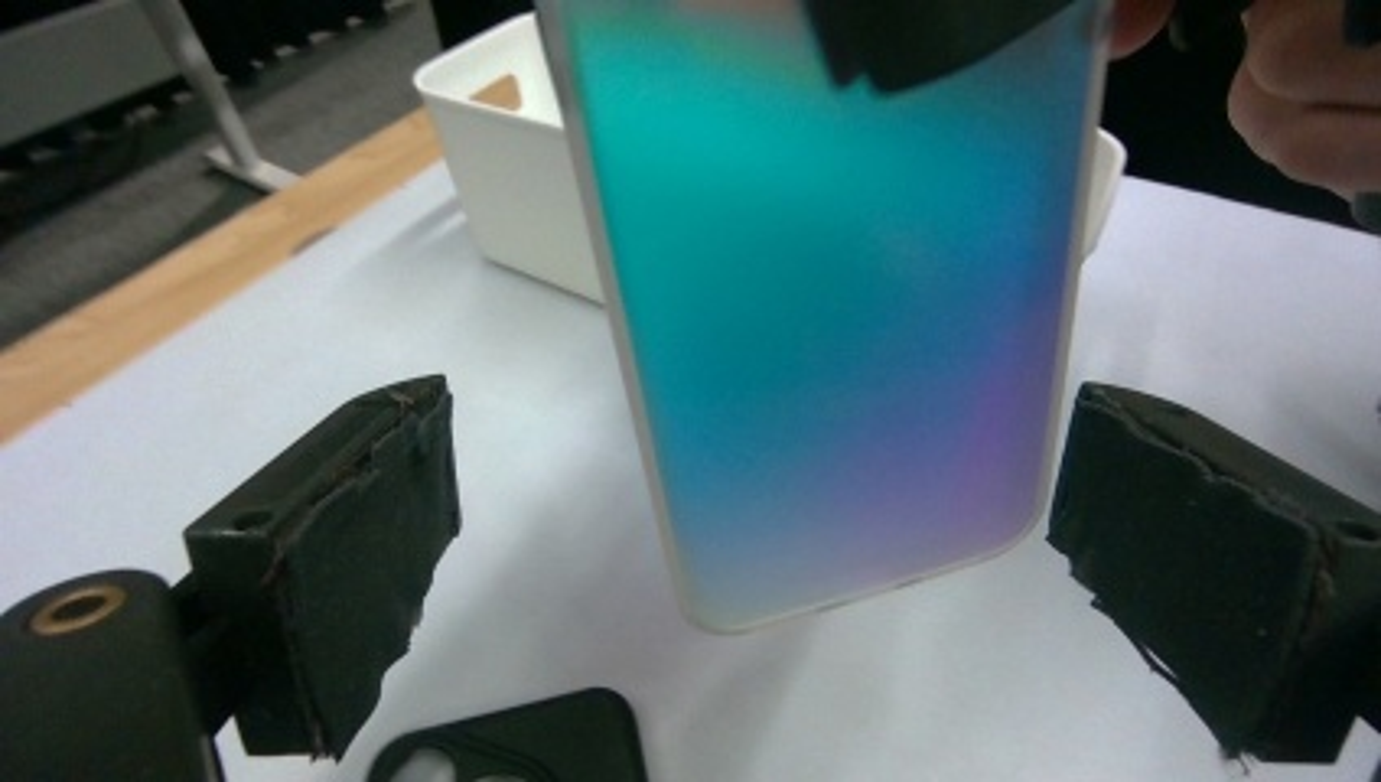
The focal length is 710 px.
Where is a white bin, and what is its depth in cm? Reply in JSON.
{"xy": [499, 203], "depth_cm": 32.3}
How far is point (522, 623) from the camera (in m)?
0.24
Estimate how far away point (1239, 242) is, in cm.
37.2
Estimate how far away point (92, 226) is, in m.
1.52
